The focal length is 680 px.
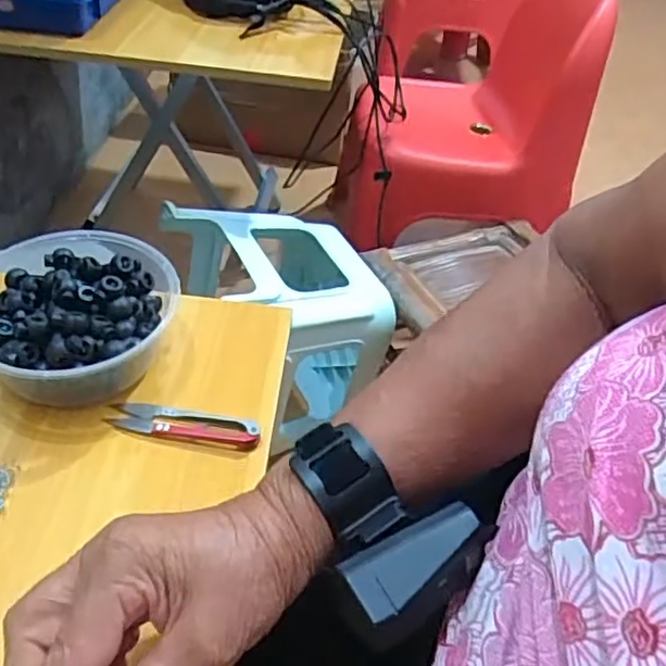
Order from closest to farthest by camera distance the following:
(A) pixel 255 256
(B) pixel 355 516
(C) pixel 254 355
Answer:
(B) pixel 355 516
(C) pixel 254 355
(A) pixel 255 256

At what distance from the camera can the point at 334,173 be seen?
1630mm

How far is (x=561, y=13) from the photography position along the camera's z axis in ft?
3.793

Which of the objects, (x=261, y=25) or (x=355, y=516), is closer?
(x=355, y=516)

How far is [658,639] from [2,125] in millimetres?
1234

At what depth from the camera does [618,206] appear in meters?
0.321

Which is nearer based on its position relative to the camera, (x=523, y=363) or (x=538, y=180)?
(x=523, y=363)

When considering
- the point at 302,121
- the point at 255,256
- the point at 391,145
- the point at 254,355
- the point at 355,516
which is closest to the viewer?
the point at 355,516

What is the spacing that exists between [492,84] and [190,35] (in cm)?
60.3

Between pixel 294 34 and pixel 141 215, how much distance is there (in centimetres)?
77.8

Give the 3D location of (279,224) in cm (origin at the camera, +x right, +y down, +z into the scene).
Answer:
(-8.1, -16.4, 101.1)

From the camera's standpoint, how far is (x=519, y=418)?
34.7 cm

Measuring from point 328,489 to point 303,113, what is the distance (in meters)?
1.463

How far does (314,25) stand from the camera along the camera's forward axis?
0.995 metres

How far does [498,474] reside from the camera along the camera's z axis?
0.364m

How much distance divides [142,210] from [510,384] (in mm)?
1430

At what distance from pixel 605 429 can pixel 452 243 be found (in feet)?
2.900

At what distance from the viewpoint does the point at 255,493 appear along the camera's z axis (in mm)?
324

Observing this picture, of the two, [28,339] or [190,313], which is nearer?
[28,339]

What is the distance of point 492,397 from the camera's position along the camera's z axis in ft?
1.111

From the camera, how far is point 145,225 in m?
1.646

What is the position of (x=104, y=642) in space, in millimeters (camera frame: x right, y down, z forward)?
(-87, 117, 262)

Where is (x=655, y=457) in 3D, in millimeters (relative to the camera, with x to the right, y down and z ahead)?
(92, 35, 210)
